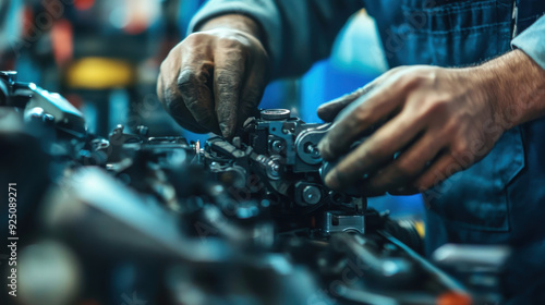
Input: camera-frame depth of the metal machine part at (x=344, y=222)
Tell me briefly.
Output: Around 0.656 m.
